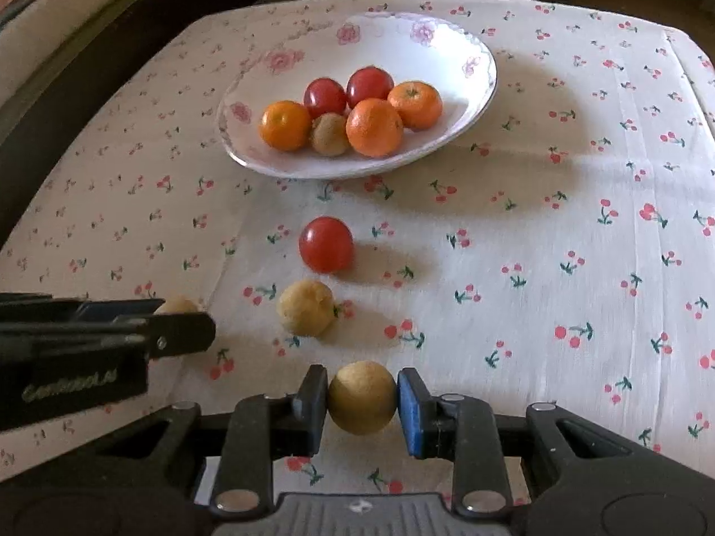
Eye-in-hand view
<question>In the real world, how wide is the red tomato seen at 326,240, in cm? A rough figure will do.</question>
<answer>Probably around 3 centimetres.</answer>
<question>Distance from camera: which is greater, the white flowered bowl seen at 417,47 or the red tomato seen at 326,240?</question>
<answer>I'd go with the white flowered bowl.</answer>
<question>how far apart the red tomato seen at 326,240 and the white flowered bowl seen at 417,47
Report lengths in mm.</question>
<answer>~187 millimetres</answer>
